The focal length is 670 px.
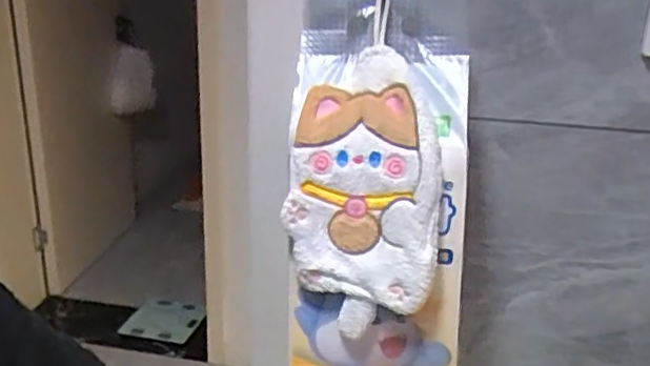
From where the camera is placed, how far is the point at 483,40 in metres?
0.607

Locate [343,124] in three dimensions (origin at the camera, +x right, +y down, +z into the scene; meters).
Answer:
(0.016, -0.050, 0.572)

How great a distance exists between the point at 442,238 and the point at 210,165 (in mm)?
1518

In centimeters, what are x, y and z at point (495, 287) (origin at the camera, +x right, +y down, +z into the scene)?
(17.7, 10.9, 69.2)

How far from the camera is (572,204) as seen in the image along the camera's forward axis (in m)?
0.645

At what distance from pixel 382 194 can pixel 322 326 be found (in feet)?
0.468

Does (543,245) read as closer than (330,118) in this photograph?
No

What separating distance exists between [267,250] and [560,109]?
1.387 m

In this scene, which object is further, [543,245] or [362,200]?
[543,245]

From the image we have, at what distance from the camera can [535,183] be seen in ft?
2.123

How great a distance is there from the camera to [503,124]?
2.089 feet

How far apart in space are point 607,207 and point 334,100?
0.284 metres

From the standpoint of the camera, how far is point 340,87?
596mm

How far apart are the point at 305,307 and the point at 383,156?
0.163m

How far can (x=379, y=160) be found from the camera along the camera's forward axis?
56.7 cm

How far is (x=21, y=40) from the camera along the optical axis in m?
2.348

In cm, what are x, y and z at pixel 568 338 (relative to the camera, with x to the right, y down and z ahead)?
(25.1, 16.0, 68.9)

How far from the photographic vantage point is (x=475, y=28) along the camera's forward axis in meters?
0.608

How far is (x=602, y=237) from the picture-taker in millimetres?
651

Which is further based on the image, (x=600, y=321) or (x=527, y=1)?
(x=600, y=321)

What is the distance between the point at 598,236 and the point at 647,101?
13.7 centimetres
